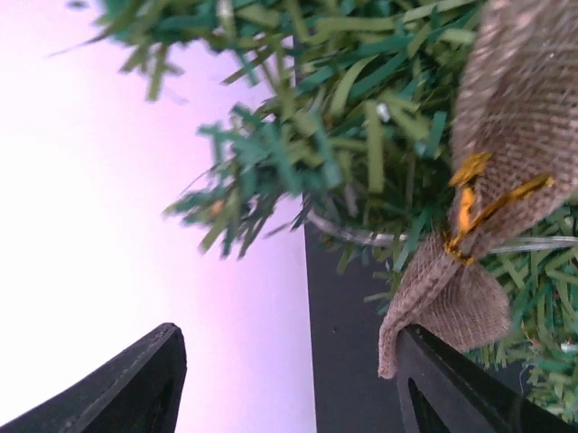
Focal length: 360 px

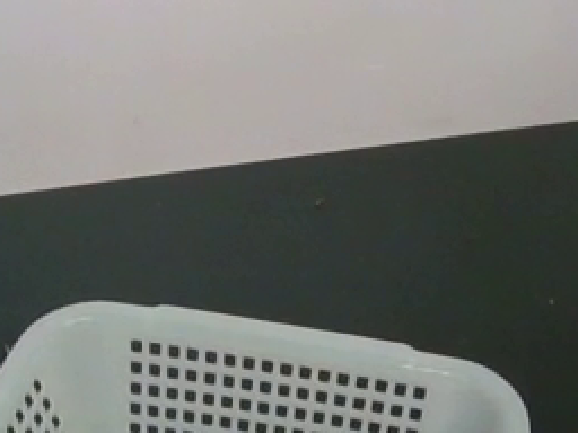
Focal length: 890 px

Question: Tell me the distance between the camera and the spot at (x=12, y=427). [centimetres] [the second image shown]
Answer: 43.3 centimetres.

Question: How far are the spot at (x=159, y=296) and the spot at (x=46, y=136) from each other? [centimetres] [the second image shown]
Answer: 17.2 centimetres.

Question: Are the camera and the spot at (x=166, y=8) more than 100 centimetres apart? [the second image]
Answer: No.

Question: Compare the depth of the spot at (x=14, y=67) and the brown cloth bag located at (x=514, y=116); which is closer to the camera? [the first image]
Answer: The brown cloth bag located at (x=514, y=116).

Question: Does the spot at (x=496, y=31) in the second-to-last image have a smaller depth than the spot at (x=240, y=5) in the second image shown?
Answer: Yes.

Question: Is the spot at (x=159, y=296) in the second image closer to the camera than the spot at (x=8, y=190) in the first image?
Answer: No.

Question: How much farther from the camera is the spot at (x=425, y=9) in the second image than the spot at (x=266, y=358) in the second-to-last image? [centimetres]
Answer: 11.9 centimetres.

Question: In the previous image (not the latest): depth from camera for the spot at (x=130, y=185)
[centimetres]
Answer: 54.3 centimetres.

